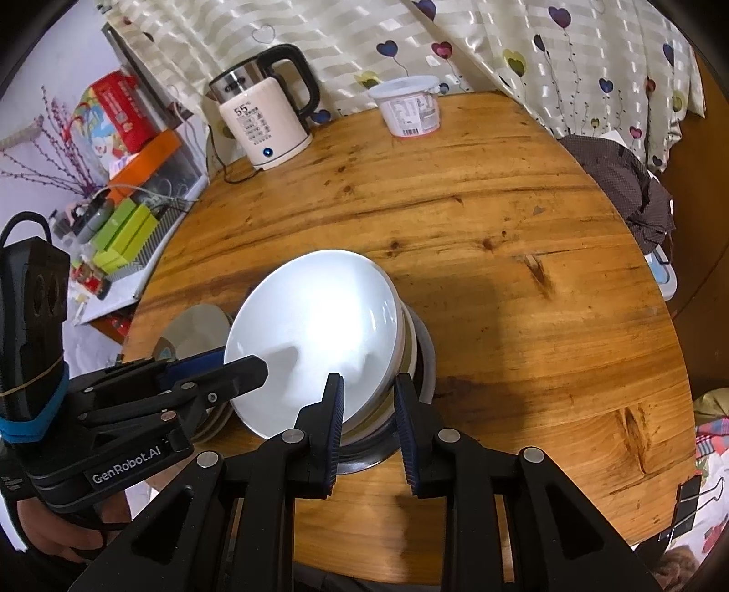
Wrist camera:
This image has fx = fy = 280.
How much distance separates the camera from the white bowl at x=315, y=328? Reply in plain English. Answer: The camera is separated from the white bowl at x=315, y=328 by 18.5 cm.
What's the z-distance of the spot at pixel x=575, y=220 from the camera? Reply in plain English. Answer: The spot at pixel x=575, y=220 is at a depth of 21.4 cm.
how far apart the white bowl at x=315, y=328 and the spot at pixel x=444, y=185
Reply in plain English. Answer: distance from the white bowl at x=315, y=328 to the spot at pixel x=444, y=185 is roughly 23.3 cm
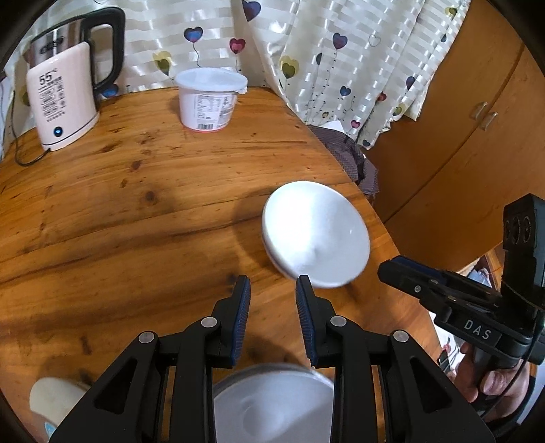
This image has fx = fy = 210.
How much distance separates the camera from the white lidded tub at x=209, y=98? Reply in plain English. Answer: The camera is separated from the white lidded tub at x=209, y=98 by 25.4 cm.
What's the z-distance of the round wooden table at x=136, y=211 from the camera? Reply in plain English. Answer: The round wooden table at x=136, y=211 is at a depth of 20.7 cm.
how far apart the white lidded tub at x=209, y=98 and the round wooden table at x=136, y=211
Reply in plain English. Answer: distance from the white lidded tub at x=209, y=98 to the round wooden table at x=136, y=211 is roughly 18.8 cm
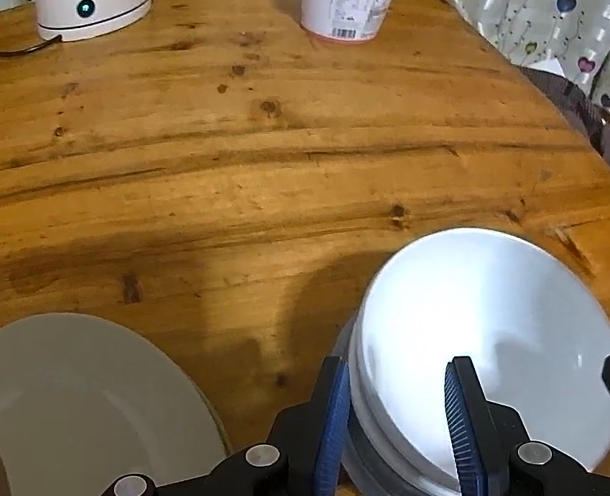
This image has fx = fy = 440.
How much distance separates the camera from the round wooden table at x=224, y=164? Reply in plain English. Answer: The camera is separated from the round wooden table at x=224, y=164 by 29.9 cm.
What's the z-distance of the spot at pixel x=299, y=58 from the camera? Reply in plain English. Answer: The spot at pixel x=299, y=58 is at a depth of 40.5 cm.
how far apart the spot at pixel x=536, y=490 and the round wooden table at x=224, y=164
Reply in plain English. Answer: distance from the spot at pixel x=536, y=490 to the round wooden table at x=224, y=164 is roughly 27.4 cm
